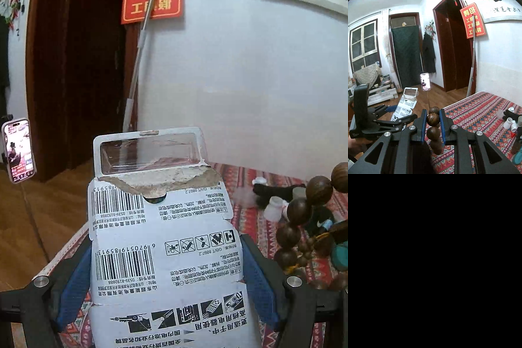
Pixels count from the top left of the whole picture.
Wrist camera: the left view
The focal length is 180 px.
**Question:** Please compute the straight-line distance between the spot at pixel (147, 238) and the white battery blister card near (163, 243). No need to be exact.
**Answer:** 1 centimetre

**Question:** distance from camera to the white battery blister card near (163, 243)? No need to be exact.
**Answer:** 10 centimetres

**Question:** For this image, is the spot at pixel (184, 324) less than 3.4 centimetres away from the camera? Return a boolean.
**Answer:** false

